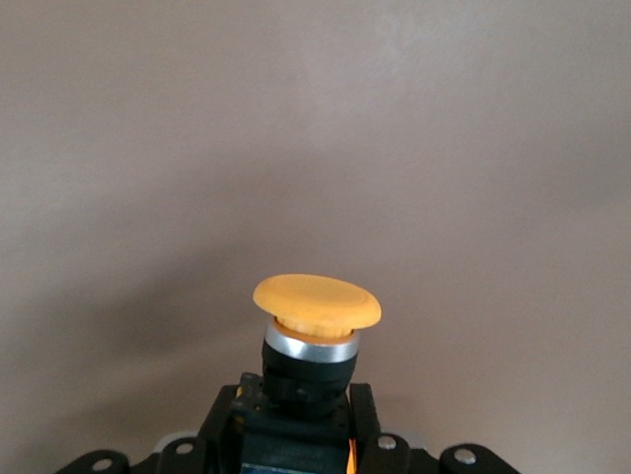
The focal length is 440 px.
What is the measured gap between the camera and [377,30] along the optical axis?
36.0 cm

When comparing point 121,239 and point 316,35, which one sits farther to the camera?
point 121,239

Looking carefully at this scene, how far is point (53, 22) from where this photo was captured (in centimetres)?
35.4

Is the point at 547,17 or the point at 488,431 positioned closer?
the point at 547,17

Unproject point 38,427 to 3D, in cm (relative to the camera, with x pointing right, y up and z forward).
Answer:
(-28.4, -19.5, 45.0)

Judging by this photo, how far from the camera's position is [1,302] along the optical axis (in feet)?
1.357

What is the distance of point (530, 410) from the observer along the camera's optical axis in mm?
459

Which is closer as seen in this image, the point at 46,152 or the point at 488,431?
the point at 46,152

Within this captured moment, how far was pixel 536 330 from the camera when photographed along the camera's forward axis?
435 mm

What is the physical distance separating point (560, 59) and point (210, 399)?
0.451 metres

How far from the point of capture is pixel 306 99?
373mm

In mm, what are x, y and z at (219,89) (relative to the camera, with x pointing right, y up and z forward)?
(-79, 122, 370)

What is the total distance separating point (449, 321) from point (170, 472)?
36.5cm

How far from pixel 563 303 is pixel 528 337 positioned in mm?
47

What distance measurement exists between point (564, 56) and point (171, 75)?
12.91 inches

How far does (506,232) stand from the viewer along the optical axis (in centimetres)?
40.7

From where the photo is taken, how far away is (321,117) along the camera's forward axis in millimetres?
377

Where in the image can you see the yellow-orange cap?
(316, 302)
